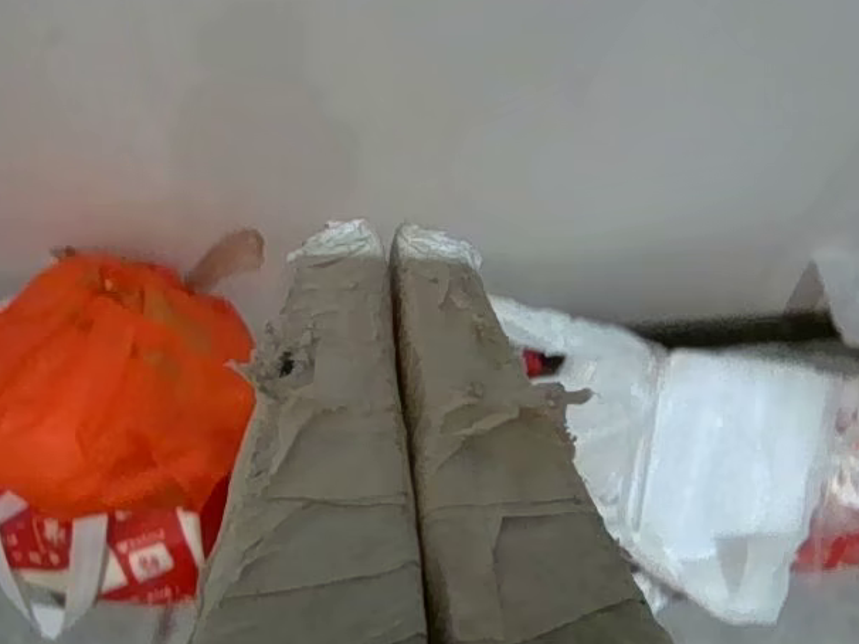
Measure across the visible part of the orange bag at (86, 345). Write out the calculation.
Real size ≈ 19.7 cm
Opposite edges: (86, 253), (86, 514)
Size in the image = 514 - 253 = 261 px
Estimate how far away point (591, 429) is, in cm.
76.7
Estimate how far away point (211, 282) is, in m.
0.77
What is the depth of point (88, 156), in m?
0.66
